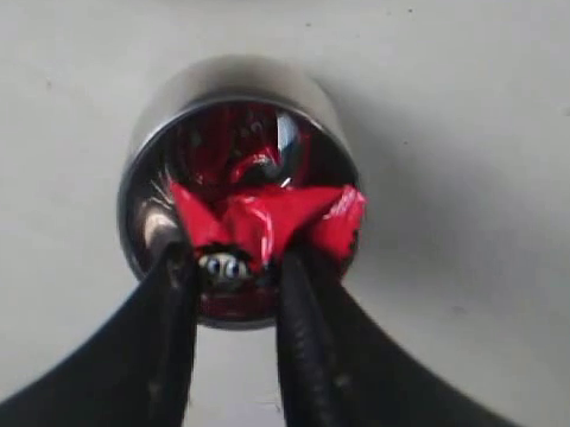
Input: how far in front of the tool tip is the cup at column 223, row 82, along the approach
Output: I'd say 5.1 cm.
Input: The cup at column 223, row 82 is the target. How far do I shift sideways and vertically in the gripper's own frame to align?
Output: Move 0.4 cm left and 2.9 cm up.
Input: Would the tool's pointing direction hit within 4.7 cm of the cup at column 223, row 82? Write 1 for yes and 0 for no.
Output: 1
